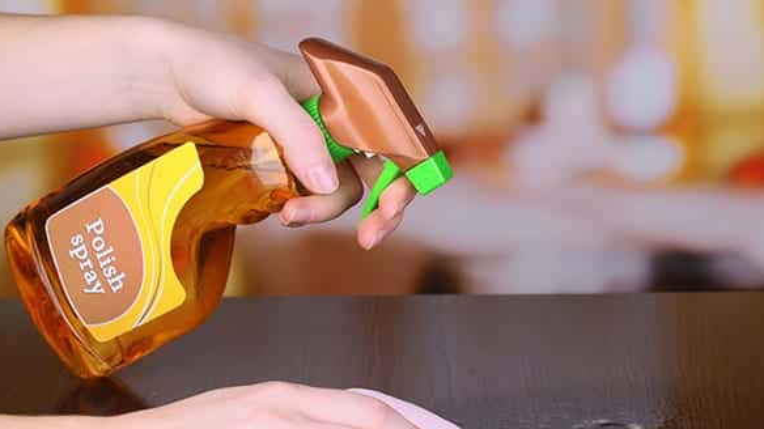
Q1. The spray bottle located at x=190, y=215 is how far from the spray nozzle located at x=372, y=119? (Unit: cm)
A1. 14.0

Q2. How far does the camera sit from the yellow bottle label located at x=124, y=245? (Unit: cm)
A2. 135.3

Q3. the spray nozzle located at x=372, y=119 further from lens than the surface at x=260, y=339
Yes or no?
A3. no

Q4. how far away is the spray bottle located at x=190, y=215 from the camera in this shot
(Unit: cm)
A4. 135.7

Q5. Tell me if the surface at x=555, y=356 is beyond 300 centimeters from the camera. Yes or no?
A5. no

